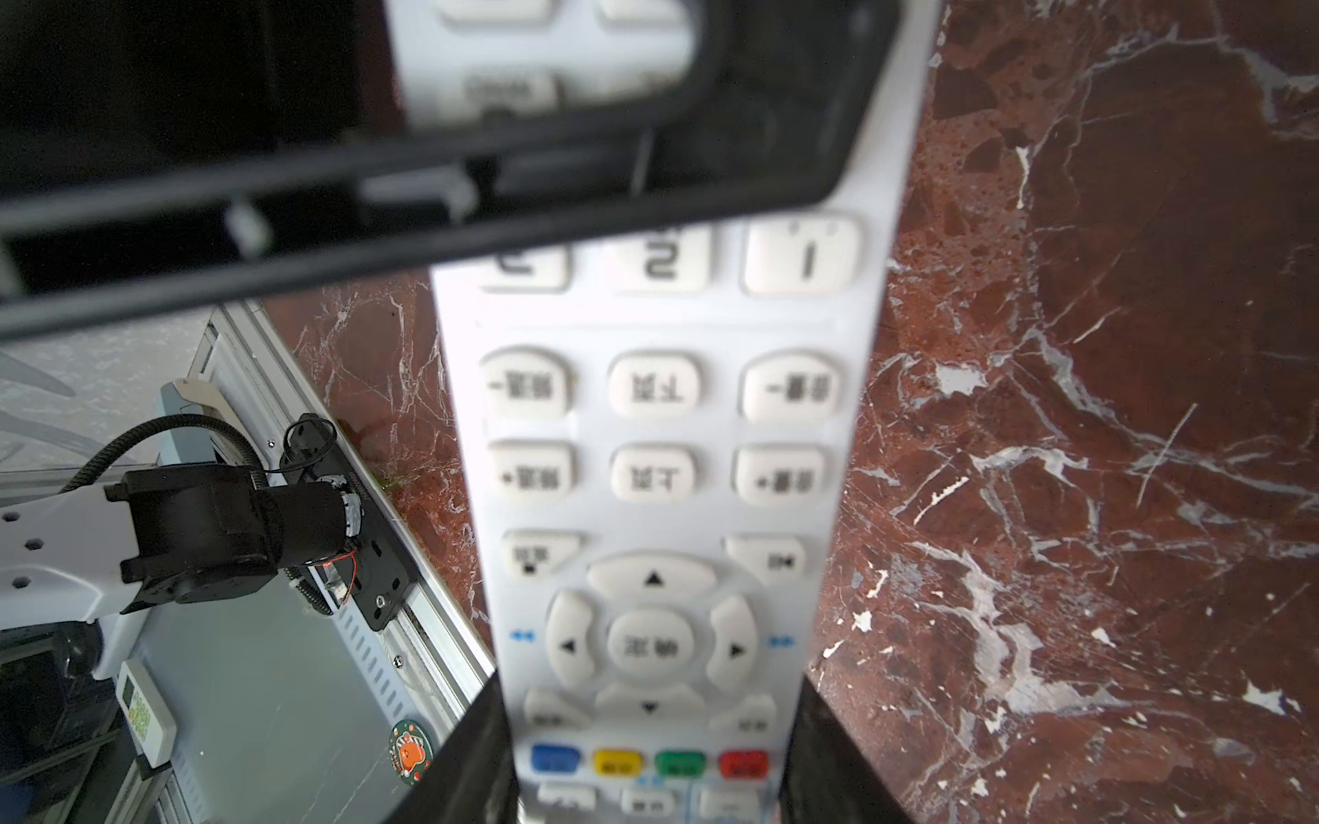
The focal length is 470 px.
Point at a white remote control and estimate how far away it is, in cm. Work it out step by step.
Pixel: (657, 364)
Edge pixels: (444, 350), (852, 433)
Apparent size = sqrt((852 - 444)^2 + (433 - 350)^2) = 416 px
Actual size ≈ 4.9 cm
Distance = focal length * actual size / apparent size = 470 * 4.9 / 416 = 5.5 cm
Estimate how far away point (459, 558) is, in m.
0.369
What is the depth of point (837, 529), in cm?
24.9
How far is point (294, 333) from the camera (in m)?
0.471
